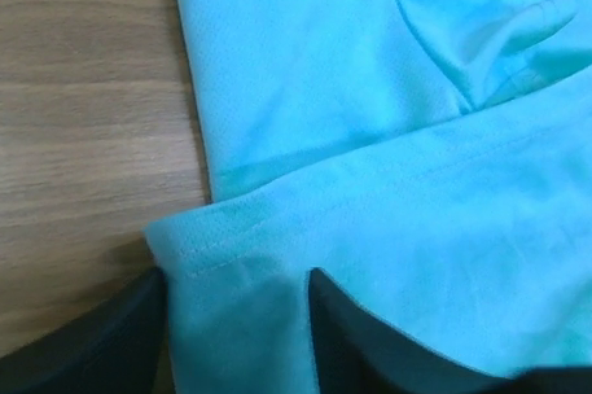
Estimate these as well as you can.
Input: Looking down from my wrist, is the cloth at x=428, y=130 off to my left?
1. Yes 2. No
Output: 2.
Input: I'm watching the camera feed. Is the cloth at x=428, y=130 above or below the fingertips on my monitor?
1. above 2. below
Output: 1.
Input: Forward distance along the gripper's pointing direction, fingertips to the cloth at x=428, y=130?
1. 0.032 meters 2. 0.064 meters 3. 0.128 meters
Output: 2.
